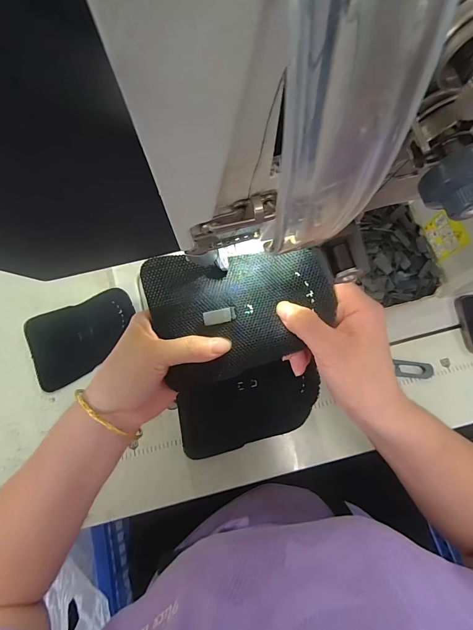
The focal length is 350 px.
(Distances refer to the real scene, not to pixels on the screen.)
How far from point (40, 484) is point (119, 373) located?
0.10 metres

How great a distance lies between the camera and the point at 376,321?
0.26 meters

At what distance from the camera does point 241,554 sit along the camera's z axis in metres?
0.25

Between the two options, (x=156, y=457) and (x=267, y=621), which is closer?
(x=267, y=621)

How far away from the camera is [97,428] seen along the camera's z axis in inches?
10.32

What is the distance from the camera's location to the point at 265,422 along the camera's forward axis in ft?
1.26

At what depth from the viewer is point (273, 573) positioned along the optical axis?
0.24m

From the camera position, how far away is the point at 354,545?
0.24 metres

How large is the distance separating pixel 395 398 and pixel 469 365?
0.816 feet

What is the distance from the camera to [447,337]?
45.0 cm

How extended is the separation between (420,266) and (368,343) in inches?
9.06

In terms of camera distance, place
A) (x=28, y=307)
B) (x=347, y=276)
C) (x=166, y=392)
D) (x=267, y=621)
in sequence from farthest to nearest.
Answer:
(x=28, y=307) > (x=166, y=392) > (x=267, y=621) > (x=347, y=276)

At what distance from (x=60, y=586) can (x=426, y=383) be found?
1.757ft

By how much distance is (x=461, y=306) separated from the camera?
45.2cm

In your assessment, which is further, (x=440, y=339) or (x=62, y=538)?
(x=440, y=339)

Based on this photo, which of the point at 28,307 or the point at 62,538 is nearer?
the point at 62,538

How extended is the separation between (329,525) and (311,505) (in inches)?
8.29

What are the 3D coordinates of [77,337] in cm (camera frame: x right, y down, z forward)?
(-21.1, 3.0, 46.4)

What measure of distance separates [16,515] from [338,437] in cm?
33.1

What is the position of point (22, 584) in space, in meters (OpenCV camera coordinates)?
(-0.173, 0.219, 0.284)

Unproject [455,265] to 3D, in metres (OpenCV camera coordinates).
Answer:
(0.256, -0.057, 0.408)

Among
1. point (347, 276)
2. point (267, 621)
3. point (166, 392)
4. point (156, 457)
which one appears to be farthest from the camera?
point (156, 457)

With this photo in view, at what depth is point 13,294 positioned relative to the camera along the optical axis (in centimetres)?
48.7
